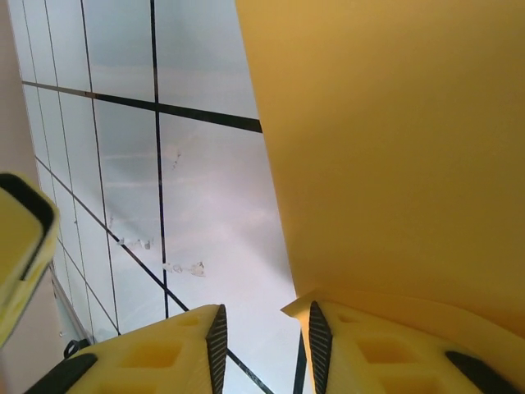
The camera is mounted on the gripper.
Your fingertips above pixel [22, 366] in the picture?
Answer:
yes
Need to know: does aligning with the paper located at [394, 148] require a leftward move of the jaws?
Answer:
no
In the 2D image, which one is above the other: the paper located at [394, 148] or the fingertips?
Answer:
the paper located at [394, 148]
